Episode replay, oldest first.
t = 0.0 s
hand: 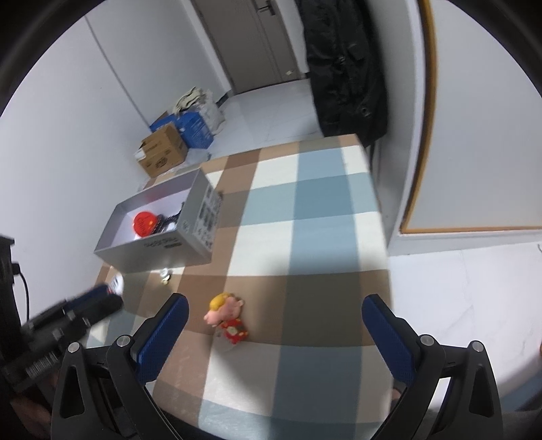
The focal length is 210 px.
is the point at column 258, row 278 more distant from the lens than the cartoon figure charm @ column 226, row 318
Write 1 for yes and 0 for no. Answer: 1
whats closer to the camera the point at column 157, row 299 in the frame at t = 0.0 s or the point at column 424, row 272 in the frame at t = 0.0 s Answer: point at column 157, row 299 in the frame at t = 0.0 s
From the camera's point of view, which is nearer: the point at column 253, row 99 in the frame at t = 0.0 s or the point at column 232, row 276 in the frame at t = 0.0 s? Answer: point at column 232, row 276 in the frame at t = 0.0 s
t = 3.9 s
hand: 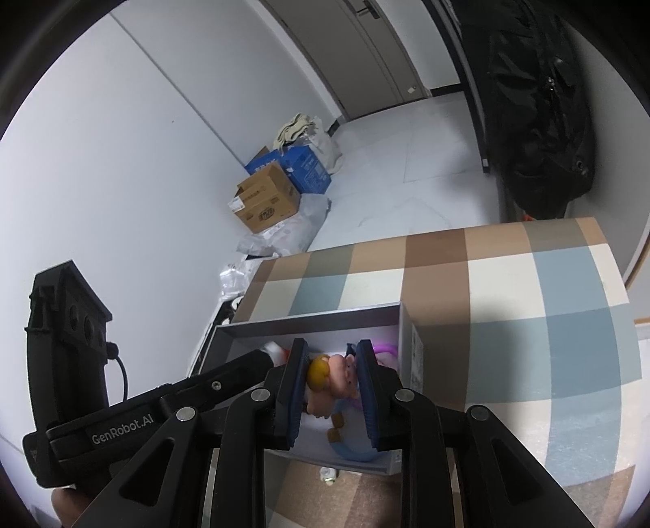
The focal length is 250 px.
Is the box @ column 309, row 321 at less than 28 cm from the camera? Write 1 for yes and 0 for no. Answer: 1
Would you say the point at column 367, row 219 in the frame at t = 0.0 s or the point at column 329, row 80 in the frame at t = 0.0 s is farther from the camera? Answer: point at column 329, row 80 in the frame at t = 0.0 s
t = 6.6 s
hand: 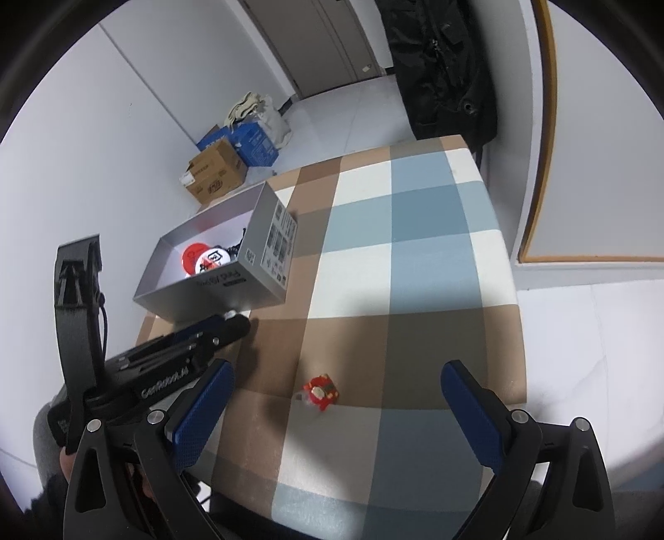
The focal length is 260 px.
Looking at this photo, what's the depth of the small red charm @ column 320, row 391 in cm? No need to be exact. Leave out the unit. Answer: 14
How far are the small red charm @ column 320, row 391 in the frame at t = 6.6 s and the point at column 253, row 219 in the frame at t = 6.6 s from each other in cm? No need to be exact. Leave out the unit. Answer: 13
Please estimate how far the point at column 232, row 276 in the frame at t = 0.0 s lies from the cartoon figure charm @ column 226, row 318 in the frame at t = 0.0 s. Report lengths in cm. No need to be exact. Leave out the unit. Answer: 5
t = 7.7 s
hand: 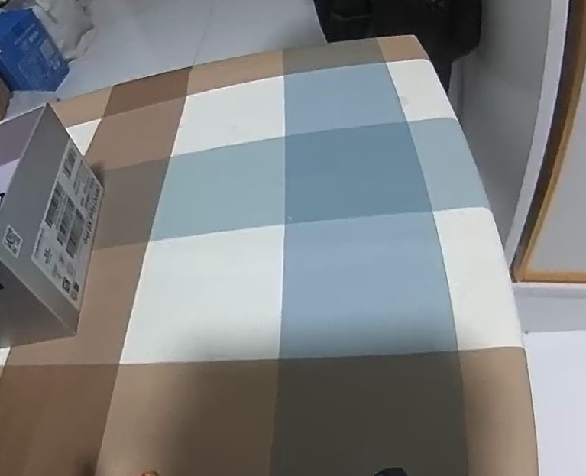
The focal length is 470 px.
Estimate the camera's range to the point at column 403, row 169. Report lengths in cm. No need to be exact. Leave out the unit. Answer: 21
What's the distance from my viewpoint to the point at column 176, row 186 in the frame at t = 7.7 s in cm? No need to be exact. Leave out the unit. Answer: 23
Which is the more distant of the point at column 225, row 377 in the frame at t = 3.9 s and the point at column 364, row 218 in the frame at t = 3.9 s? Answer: point at column 364, row 218 in the frame at t = 3.9 s
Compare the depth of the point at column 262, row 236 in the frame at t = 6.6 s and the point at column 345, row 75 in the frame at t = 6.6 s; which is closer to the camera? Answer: point at column 262, row 236 in the frame at t = 6.6 s
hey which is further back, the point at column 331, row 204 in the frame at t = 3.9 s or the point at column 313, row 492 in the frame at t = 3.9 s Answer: point at column 331, row 204 in the frame at t = 3.9 s
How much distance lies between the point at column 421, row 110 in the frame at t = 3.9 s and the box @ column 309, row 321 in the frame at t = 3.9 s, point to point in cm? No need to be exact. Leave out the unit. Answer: 203
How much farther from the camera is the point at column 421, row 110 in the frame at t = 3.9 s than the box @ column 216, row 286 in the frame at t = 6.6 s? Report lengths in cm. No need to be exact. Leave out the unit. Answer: 132
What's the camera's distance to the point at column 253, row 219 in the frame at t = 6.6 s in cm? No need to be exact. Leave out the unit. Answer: 19
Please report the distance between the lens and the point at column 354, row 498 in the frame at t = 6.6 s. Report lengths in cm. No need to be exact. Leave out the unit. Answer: 11
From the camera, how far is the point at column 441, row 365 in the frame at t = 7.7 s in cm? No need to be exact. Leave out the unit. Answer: 15
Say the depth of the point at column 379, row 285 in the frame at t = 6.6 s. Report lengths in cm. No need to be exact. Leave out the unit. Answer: 18
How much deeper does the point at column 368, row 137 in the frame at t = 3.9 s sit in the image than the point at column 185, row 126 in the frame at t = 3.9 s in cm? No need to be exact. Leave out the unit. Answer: 72
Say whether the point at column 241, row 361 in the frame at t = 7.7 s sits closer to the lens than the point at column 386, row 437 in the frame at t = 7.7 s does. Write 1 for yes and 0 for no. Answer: 0
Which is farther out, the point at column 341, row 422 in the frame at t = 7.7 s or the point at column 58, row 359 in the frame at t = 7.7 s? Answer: point at column 58, row 359 in the frame at t = 7.7 s
